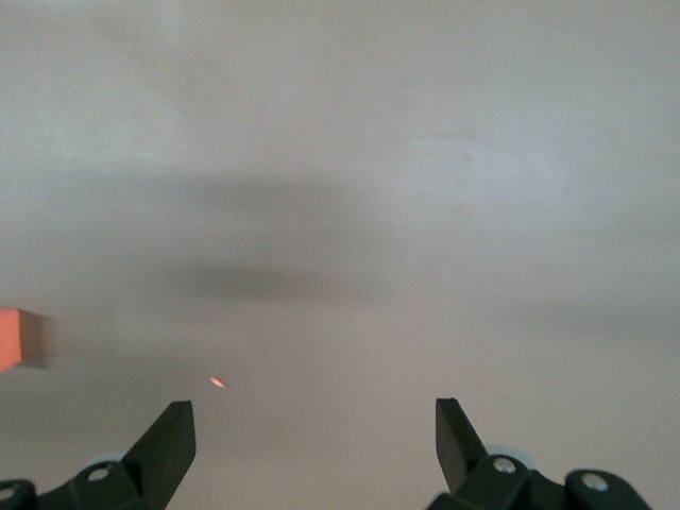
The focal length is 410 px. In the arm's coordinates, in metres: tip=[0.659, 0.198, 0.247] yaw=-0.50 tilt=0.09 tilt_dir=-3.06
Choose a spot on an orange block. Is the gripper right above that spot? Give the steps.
Orange block: at (12, 338)
Where the gripper would land: (347, 273)
Offset right in the image ≈ -0.362 m
Offset up in the image ≈ -0.067 m
Image right, in the arm's axes = (cos(yaw), sin(yaw)) = (cos(-0.50), sin(-0.50)) = (0.878, -0.479)
Image up, in the arm's axes = (-sin(yaw), cos(yaw)) = (0.479, 0.878)
Move = offset right × image right + offset up × image up = -0.362 × (0.878, -0.479) + (-0.067) × (0.479, 0.878) = (-0.350, 0.115) m
Target = tip + move = (0.659, 0.198) + (-0.350, 0.115) = (0.309, 0.313) m
Length of the move = √((-0.350)² + 0.115²) = 0.368 m
Lined up (within 0.02 m)? 0.368 ≥ 0.02, so no
